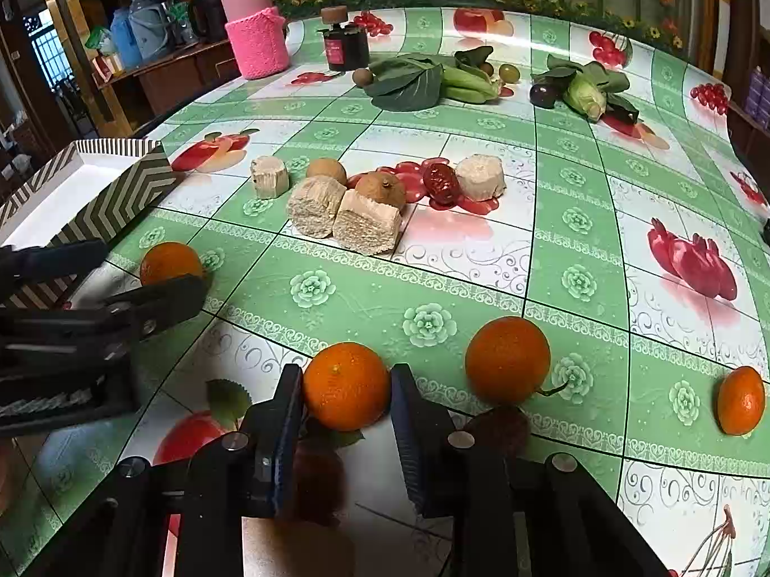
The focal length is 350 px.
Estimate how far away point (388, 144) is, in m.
0.241
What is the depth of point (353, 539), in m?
0.093
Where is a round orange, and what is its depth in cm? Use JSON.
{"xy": [347, 379], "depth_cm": 10.6}
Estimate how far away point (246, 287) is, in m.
0.173
